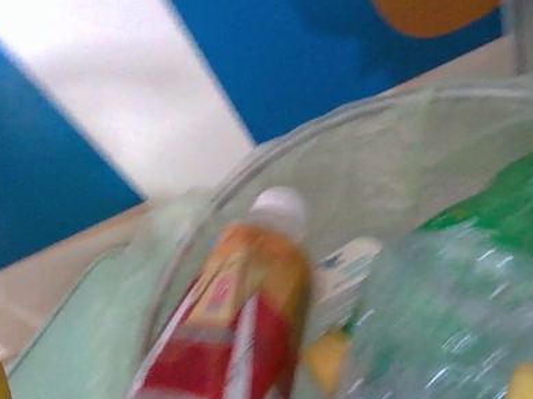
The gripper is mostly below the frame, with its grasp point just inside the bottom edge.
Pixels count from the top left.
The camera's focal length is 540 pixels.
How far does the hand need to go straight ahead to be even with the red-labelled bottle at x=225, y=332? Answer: 9.5 cm
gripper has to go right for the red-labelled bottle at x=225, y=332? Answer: nope
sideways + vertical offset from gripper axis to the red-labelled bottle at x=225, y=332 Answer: left: 1.2 cm, then down: 7.0 cm
